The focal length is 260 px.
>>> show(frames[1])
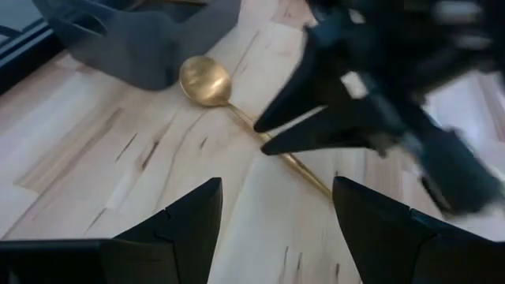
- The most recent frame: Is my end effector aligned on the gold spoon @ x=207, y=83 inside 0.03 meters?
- nope
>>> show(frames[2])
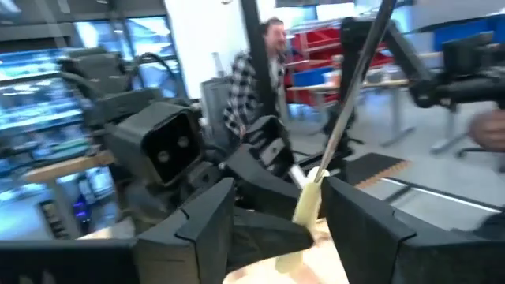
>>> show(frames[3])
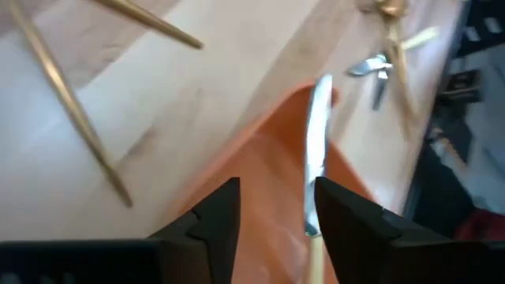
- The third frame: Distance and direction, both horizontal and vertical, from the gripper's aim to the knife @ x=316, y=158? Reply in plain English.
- Just 0.017 meters right and 0.011 meters up.
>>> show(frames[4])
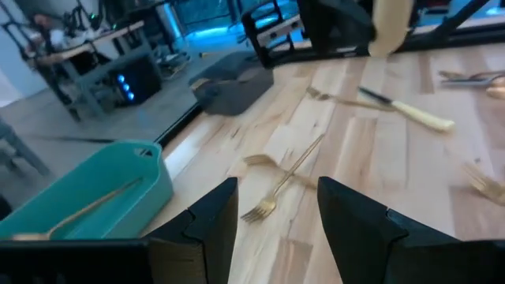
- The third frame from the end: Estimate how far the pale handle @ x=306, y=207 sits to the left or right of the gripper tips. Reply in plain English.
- Close to 0.016 meters right.
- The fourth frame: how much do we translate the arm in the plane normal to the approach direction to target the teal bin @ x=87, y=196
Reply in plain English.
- 0.282 meters left and 0.163 meters down in the gripper's frame.
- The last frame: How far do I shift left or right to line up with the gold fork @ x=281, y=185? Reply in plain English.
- Around 0.026 meters right.
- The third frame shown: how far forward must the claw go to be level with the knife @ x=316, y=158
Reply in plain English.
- Looks like 0.008 meters.
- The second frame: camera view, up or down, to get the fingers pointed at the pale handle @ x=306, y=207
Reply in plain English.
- Down from the camera's view.
